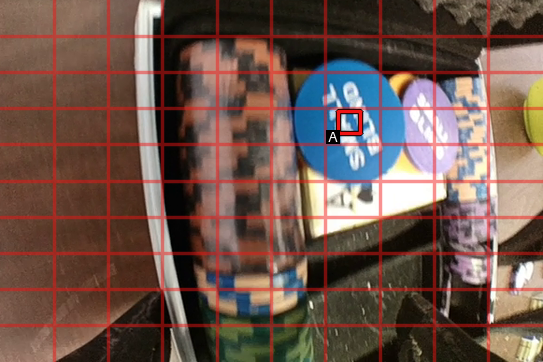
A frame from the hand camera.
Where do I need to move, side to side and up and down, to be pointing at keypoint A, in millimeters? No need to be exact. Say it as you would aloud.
twenty-three millimetres right; fifty millimetres up

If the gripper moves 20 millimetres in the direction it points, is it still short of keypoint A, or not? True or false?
true

